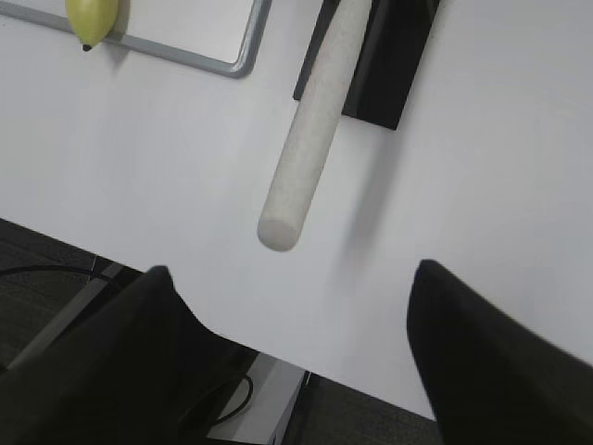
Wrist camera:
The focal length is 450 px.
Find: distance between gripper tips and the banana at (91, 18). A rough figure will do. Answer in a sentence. The distance separating the banana at (91, 18) from the fingertips is 29cm.
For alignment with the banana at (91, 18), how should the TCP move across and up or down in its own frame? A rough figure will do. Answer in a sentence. Aligning the claw with the banana at (91, 18) in the end effector's frame takes 13cm left and 6cm up.
